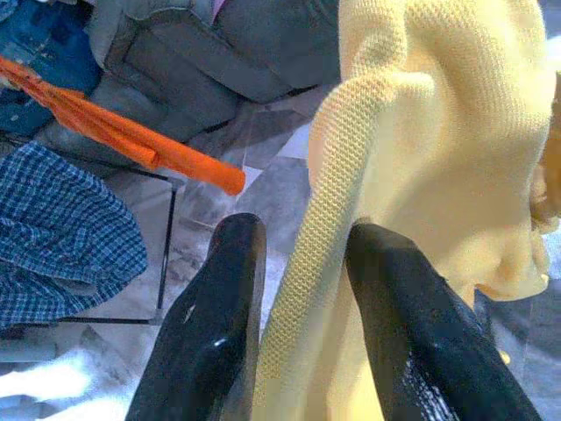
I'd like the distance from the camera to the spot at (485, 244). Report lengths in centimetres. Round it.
Its depth is about 14 cm.
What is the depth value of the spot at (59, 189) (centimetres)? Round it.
About 64 cm.
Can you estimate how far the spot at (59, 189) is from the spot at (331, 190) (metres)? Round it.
It comes to 0.71 m.
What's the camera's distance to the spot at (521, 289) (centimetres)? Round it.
It's about 18 cm away.
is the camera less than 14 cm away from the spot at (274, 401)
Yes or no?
Yes
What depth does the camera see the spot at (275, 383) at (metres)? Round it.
0.08 m, roughly.
